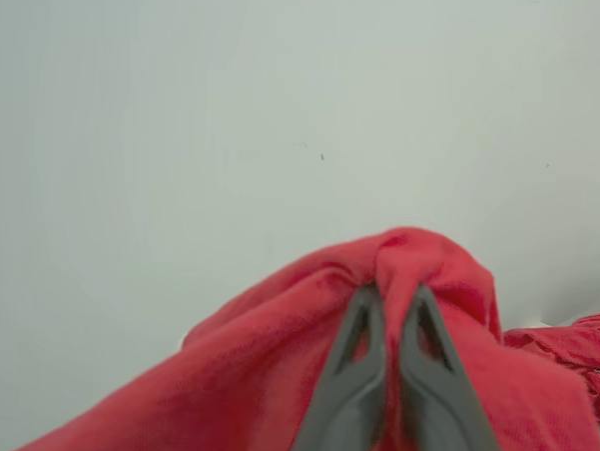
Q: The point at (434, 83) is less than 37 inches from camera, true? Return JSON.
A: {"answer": true}
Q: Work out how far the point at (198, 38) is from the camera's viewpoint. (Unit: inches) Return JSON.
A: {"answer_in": 21.8}
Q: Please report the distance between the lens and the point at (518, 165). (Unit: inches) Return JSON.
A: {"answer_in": 35.3}
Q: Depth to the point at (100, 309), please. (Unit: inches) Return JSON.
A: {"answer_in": 22.3}
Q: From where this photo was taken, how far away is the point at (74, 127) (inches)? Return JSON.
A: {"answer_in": 20.3}
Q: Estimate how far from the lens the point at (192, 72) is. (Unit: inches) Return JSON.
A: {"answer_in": 22.0}
